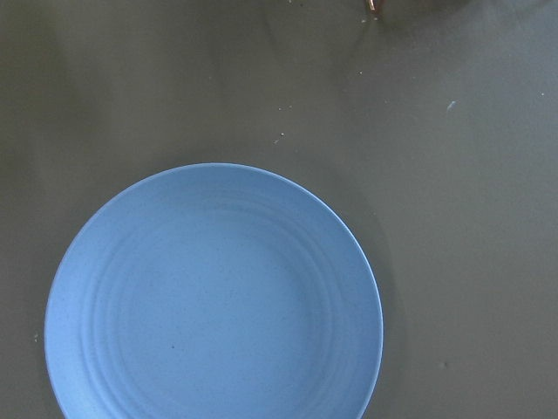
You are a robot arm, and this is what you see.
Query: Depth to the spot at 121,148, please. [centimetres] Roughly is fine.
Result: 30 cm
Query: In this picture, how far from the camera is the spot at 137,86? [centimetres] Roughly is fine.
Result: 31 cm
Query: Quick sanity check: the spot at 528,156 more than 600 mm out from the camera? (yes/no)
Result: no
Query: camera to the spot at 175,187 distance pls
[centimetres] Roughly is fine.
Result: 29 cm
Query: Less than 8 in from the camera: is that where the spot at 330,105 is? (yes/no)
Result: no
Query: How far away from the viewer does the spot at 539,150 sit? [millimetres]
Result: 317 mm
